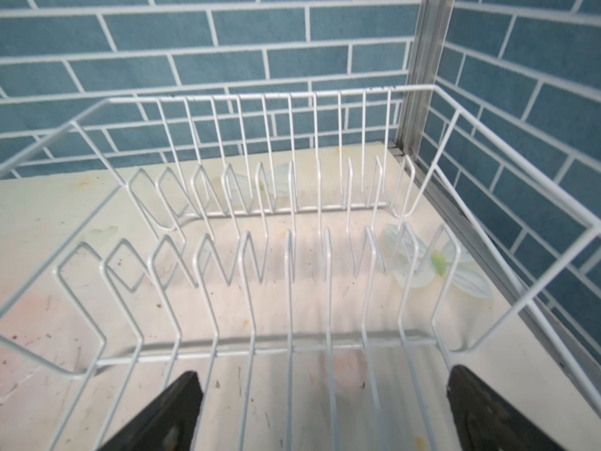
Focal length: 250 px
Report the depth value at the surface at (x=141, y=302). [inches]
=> About 9.2 inches from the camera.
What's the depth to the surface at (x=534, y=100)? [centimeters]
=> Around 23.9 centimeters.
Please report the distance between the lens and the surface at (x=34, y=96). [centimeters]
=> It's 37.8 centimeters away.
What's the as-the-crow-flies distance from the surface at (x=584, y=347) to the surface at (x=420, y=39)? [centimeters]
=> 41.2 centimeters or so.
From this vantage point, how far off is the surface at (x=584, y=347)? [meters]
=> Roughly 0.210 meters from the viewpoint.
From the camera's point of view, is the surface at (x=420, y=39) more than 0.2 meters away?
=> yep
